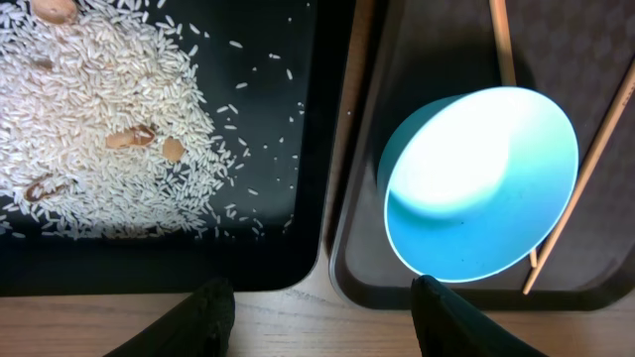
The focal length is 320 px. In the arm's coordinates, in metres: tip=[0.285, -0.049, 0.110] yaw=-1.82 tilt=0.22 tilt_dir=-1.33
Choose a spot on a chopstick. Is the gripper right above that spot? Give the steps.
Chopstick: at (620, 100)
Where the gripper would land: (281, 168)
Gap right in the image ≈ 0.243 m
Gap up in the image ≈ 0.040 m
Image right, in the arm's axes = (cos(yaw), sin(yaw)) = (cos(-1.82), sin(-1.82)) = (-0.247, -0.969)
Image up, in the arm's axes = (-sin(yaw), cos(yaw)) = (0.969, -0.247)
Move = gap right × image right + gap up × image up = 0.243 × (-0.247, -0.969) + 0.040 × (0.969, -0.247) = (-0.021, -0.245) m
Goal = tip + move = (0.285, -0.049) + (-0.021, -0.245) = (0.264, -0.294) m
Distance to move = √((-0.021)² + (-0.245)²) = 0.246 m
Lined up (within 0.02 m)? 0.246 ≥ 0.02, so no
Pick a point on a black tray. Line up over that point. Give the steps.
Black tray: at (571, 35)
Where the gripper would land: (281, 168)
Gap right in the image ≈ 0.191 m
Gap up in the image ≈ 0.082 m
Image right, in the arm's axes = (cos(yaw), sin(yaw)) = (cos(-1.82), sin(-1.82)) = (-0.247, -0.969)
Image up, in the arm's axes = (-sin(yaw), cos(yaw)) = (0.969, -0.247)
Move = gap right × image right + gap up × image up = 0.191 × (-0.247, -0.969) + 0.082 × (0.969, -0.247) = (0.032, -0.205) m
Goal = tip + move = (0.285, -0.049) + (0.032, -0.205) = (0.317, -0.254) m
Distance to move = √(0.032² + (-0.205)²) = 0.207 m
Lined up before the move (within 0.02 m)? 0.207 ≥ 0.02, so no
